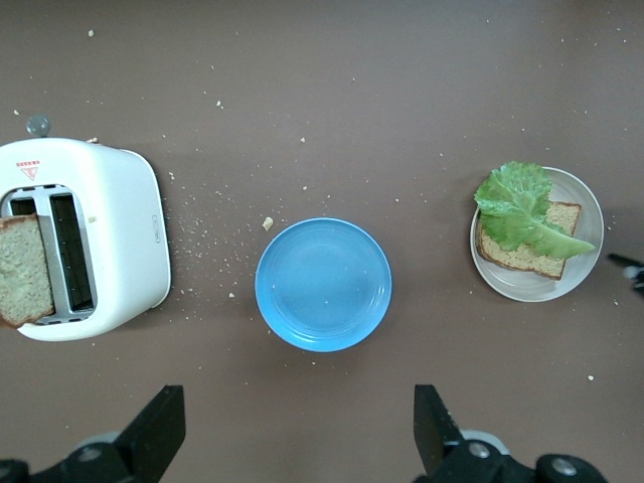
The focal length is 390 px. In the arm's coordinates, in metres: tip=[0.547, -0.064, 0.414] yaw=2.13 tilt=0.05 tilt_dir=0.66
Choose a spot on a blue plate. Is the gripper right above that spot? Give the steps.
Blue plate: pixel (323, 281)
Where the gripper would land: (317, 249)
Offset right in the image ≈ 0.009 m
Offset up in the image ≈ -0.048 m
Image right, in the arm's axes = (cos(yaw), sin(yaw)) = (cos(2.13), sin(2.13)) = (-0.531, 0.848)
Image up, in the arm's axes = (-sin(yaw), cos(yaw)) = (-0.848, -0.531)
Move = offset right * image right + offset up * image up = 0.009 * (-0.531, 0.848) + (-0.048) * (-0.848, -0.531) = (0.036, 0.033) m
Goal = tip + move = (0.547, -0.064) + (0.036, 0.033) = (0.583, -0.031) m
Distance to move = sqrt(0.036^2 + 0.033^2) = 0.049 m
Lined up (within 0.02 m)? 0.049 >= 0.02, so no
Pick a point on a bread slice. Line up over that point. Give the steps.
Bread slice: pixel (25, 286)
Where the gripper would land: (317, 249)
Offset right in the image ≈ -0.291 m
Offset up in the image ≈ -0.005 m
Image right, in the arm's axes = (cos(yaw), sin(yaw)) = (cos(2.13), sin(2.13)) = (-0.531, 0.848)
Image up, in the arm's axes = (-sin(yaw), cos(yaw)) = (-0.848, -0.531)
Move = offset right * image right + offset up * image up = -0.291 * (-0.531, 0.848) + (-0.005) * (-0.848, -0.531) = (0.159, -0.244) m
Goal = tip + move = (0.547, -0.064) + (0.159, -0.244) = (0.706, -0.308) m
Distance to move = sqrt(0.159^2 + (-0.244)^2) = 0.291 m
Lined up to begin with (within 0.02 m)? 0.291 >= 0.02, so no
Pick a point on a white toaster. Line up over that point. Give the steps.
White toaster: pixel (93, 193)
Where the gripper would land: (317, 249)
Offset right in the image ≈ -0.233 m
Offset up in the image ≈ 0.087 m
Image right, in the arm's axes = (cos(yaw), sin(yaw)) = (cos(2.13), sin(2.13)) = (-0.531, 0.848)
Image up, in the arm's axes = (-sin(yaw), cos(yaw)) = (-0.848, -0.531)
Move = offset right * image right + offset up * image up = -0.233 * (-0.531, 0.848) + 0.087 * (-0.848, -0.531) = (0.050, -0.244) m
Goal = tip + move = (0.547, -0.064) + (0.050, -0.244) = (0.597, -0.308) m
Distance to move = sqrt(0.050^2 + (-0.244)^2) = 0.249 m
Lined up to begin with (within 0.02 m)? 0.249 >= 0.02, so no
